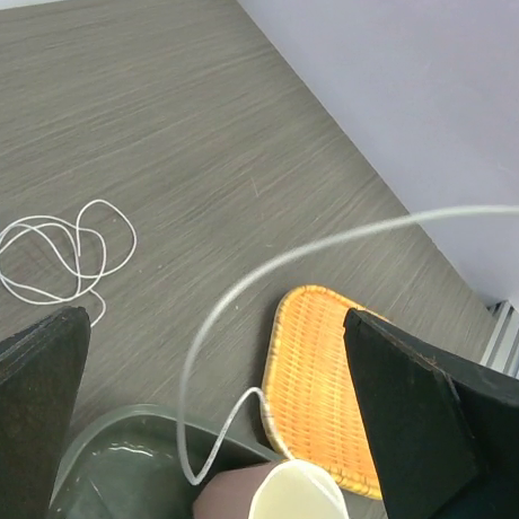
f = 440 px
Query: How far forward along the gripper's axis does the dark tray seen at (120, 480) sit relative to the gripper's fingertips?
Result: Around 0.8 cm to go.
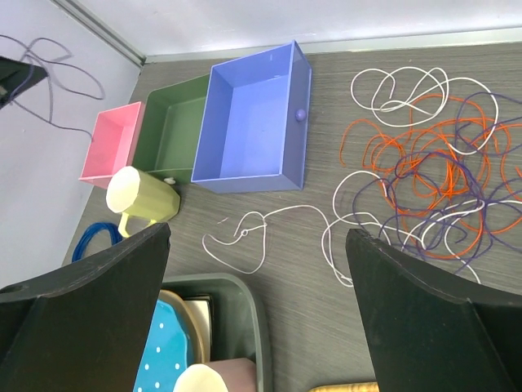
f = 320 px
Query: How far forward along the gripper's axis does the blue bin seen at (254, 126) sit relative to the gripper's fingertips?
Result: Around 38.2 cm to go.
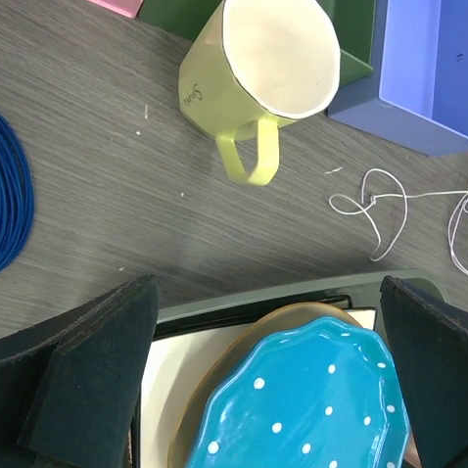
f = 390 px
Query: How far forward along the gripper's axis does the blue bin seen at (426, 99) sit relative to the gripper's fingertips?
Result: Around 33.6 cm to go.
